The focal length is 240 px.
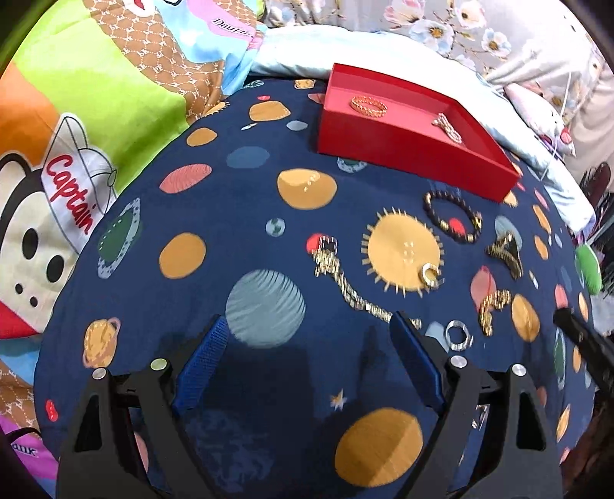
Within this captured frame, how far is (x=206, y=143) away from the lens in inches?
8.62

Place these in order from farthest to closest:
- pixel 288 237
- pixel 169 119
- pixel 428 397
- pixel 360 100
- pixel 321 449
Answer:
pixel 360 100 > pixel 169 119 > pixel 288 237 > pixel 321 449 > pixel 428 397

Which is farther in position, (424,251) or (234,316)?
(424,251)

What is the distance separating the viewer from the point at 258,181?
189 mm

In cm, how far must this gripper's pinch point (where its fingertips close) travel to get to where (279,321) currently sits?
1.7

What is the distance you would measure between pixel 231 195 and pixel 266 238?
5.0 centimetres

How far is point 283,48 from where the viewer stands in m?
0.38

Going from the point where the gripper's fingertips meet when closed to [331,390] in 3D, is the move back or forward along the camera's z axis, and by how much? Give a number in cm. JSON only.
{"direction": "back", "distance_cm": 1.9}

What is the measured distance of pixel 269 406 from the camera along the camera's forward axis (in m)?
0.10

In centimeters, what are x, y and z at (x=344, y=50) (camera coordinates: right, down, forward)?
(9.4, -51.1, 44.1)

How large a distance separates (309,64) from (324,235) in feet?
1.18

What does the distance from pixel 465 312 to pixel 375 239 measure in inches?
3.58

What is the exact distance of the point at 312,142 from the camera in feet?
0.76

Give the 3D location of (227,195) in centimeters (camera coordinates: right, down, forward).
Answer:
(-6.3, -4.3, 17.7)

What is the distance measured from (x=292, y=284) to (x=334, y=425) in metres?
0.09

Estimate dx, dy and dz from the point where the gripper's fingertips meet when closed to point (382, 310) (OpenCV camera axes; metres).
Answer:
(0.048, 0.004, 0.010)

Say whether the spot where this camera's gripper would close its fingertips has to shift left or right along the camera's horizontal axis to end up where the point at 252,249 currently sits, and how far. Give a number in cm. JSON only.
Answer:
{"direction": "left", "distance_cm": 3.6}

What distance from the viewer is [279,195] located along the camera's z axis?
182 mm

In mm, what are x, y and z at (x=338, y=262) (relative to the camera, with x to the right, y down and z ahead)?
(21, 9, 156)

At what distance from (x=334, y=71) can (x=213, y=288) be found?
0.39m

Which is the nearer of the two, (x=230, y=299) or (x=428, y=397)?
(x=428, y=397)

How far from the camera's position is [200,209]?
6.56 inches

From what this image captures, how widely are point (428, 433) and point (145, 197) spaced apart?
0.28m

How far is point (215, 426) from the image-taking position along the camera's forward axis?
0.302 feet

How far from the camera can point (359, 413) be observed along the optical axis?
0.10 m

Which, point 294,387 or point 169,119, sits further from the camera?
point 169,119

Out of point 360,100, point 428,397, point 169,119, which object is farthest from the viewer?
point 360,100
